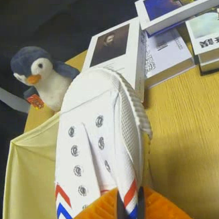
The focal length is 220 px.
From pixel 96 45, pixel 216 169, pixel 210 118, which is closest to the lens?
pixel 216 169

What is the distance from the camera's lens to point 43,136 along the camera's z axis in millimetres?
366

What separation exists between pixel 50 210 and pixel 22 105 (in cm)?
93.0

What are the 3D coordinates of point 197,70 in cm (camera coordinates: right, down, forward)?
(17.7, -9.0, 41.1)

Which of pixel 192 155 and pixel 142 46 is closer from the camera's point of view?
pixel 192 155

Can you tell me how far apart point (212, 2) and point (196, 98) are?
0.765 ft

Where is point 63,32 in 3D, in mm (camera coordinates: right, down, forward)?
(-181, -337, 789)

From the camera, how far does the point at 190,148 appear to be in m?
0.35

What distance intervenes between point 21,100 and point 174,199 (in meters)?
1.09

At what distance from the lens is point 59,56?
895 millimetres

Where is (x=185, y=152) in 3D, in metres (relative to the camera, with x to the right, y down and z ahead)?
(0.128, 0.085, 0.352)

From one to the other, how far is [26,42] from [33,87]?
1.256 feet

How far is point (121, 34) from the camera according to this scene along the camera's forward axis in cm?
53.2

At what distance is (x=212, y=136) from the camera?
1.097 feet

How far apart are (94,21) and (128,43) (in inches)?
12.85

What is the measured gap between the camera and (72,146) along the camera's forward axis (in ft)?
0.54

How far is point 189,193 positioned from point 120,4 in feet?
2.22

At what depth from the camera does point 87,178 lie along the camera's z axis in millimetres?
144

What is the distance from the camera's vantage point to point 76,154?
0.16 meters

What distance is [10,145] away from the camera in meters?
0.40

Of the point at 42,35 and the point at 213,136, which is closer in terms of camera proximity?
the point at 213,136

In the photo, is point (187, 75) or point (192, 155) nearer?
point (192, 155)

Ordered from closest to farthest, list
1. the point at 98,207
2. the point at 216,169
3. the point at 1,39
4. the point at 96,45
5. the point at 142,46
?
the point at 98,207
the point at 216,169
the point at 142,46
the point at 96,45
the point at 1,39
